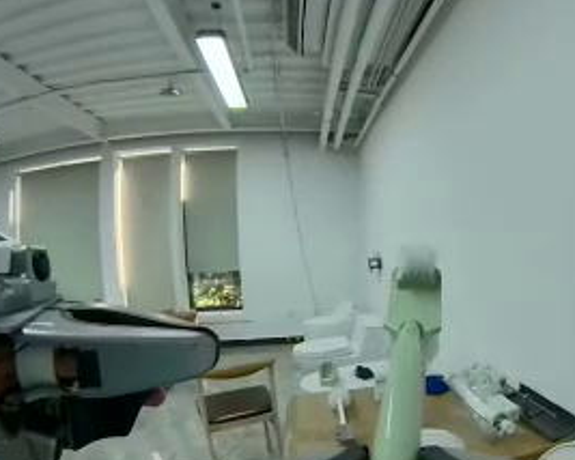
Operator: The spot at <373, 106>: more than 1.8 meters from the lens or not? Reply YES or NO.
Robot: YES.
Operator: what depth is the spot at <145, 321> at
Tell me briefly.
Robot: Estimated at 0.21 meters.
Operator: which of the spot at <257, 41> and the spot at <492, 259> does the camera see from farther away
Answer in a sentence.
Robot: The spot at <257, 41> is deeper.
